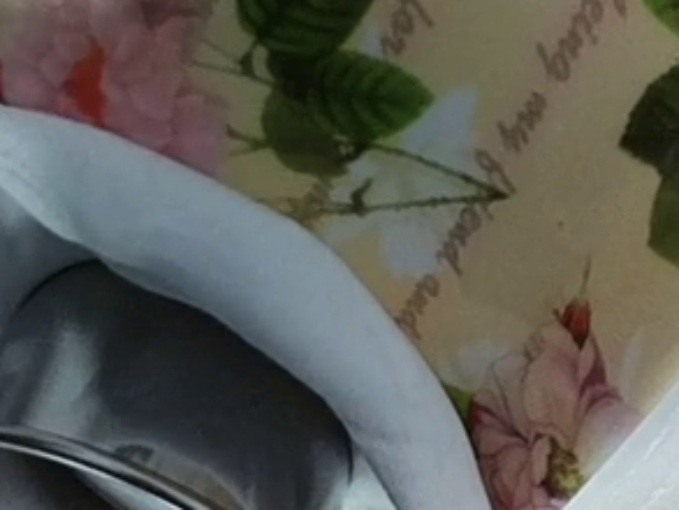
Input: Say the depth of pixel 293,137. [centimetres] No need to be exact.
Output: 10 cm
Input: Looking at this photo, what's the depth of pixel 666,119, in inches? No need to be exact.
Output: 3 in
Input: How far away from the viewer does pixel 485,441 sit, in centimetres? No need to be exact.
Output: 12 cm
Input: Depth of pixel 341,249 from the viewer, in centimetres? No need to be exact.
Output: 11 cm
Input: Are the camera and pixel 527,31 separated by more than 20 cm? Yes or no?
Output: no
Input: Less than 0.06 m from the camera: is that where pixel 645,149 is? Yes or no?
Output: no
